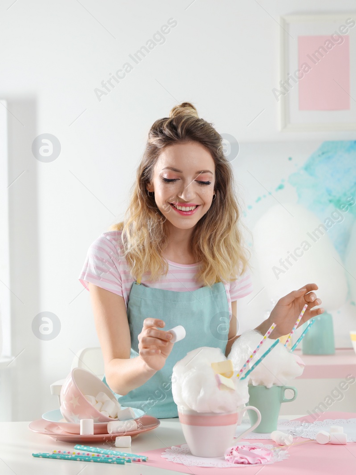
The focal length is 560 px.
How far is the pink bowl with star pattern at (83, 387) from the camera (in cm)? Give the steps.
Edge pixels: (60, 402), (117, 403)
Physical size ≈ 11.2 cm
Size in the image = √((117 − 60)² + (403 − 402)²) = 57 px
Distance from the camera = focal length × physical size / size in the image = 560 × 11.2 / 57 = 110.0 cm
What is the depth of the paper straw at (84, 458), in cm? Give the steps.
Edge pixels: (32, 454), (125, 461)
Physical size ≈ 16.1 cm
Size in the image = √((125 − 32)² + (461 − 454)²) = 93 px
Distance from the camera = focal length × physical size / size in the image = 560 × 16.1 / 93 = 96.9 cm
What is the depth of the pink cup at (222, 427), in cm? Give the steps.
Edge pixels: (179, 420), (261, 418)
Physical size ≈ 14.1 cm
Size in the image = √((261 − 179)² + (420 − 418)²) = 82 px
Distance from the camera = focal length × physical size / size in the image = 560 × 14.1 / 82 = 96.3 cm
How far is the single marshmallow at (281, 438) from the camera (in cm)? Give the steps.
Edge pixels: (270, 435), (292, 442)
Physical size ≈ 4.3 cm
Size in the image = √((292 − 270)² + (442 − 435)²) = 23 px
Distance from the camera = focal length × physical size / size in the image = 560 × 4.3 / 23 = 104.7 cm
